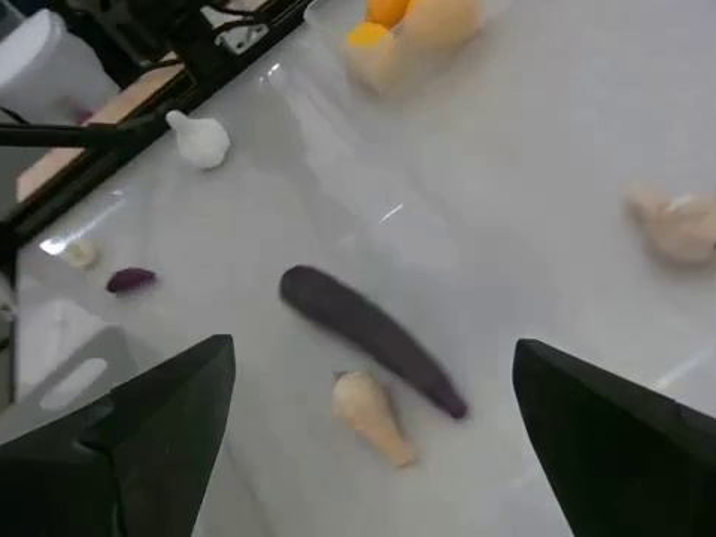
[request] Tell me which of the spot at (551,433) and the spot at (512,173) is more distant from the lens. Tell me briefly.
[reply] The spot at (512,173) is farther.
[request] Work out how far the spot at (294,167) is from the camera's viewpoint. Tell me briefly.
[reply] About 0.480 m from the camera.
[request] Looking at this photo, what's the depth of the spot at (627,316)? Tell me briefly.
[reply] I'd estimate 0.293 m.
[request] Say the depth of the spot at (55,105). Tell me briefly.
[reply] Looks like 2.077 m.
[request] If I'm looking through this camera, how far away is the spot at (208,281)? Tell me briefly.
[reply] Roughly 0.450 m from the viewpoint.
[request] Tell me the distance between the camera and the spot at (333,415). Tell me briefly.
[reply] Close to 0.335 m.
[request] Measure how far the spot at (551,433) and the spot at (208,281) are from each other. Tell me briefly.
[reply] Best guess: 0.399 m.
[request] What's the length of the vector from the spot at (333,415) to the spot at (627,316)? Tell me briefly.
[reply] roughly 0.196 m
